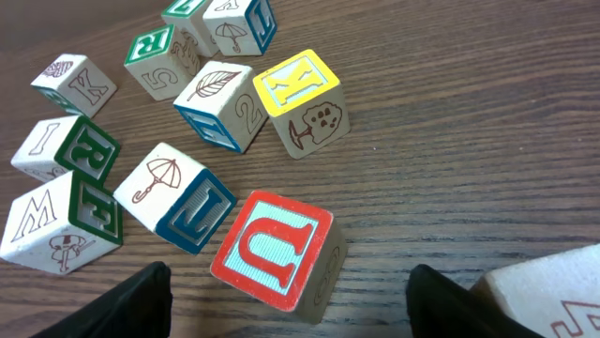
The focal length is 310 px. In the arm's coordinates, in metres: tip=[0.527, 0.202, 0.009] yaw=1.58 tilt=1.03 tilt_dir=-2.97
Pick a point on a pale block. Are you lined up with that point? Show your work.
Pale block: pixel (549, 291)
Spot straight below the gripper: (296, 279)
Offset right in the picture: about 0.061 m
Offset up in the picture: about -0.010 m
Picture right, in the arm's axes = (cos(yaw), sin(yaw)) = (cos(1.58), sin(1.58)) = (-0.009, 1.000)
Picture up, in the arm's axes = (-sin(yaw), cos(yaw)) = (-1.000, -0.009)
Move = offset right * picture right + offset up * picture up = 0.061 * (-0.009, 1.000) + (-0.010) * (-1.000, -0.009) = (0.009, 0.061) m
Target = tip + move = (0.527, 0.202) + (0.009, 0.061) = (0.536, 0.263) m
Length of the move = sqrt(0.009^2 + 0.061^2) = 0.062 m
Lined up (within 0.02 m)? 0.062 >= 0.02, so no
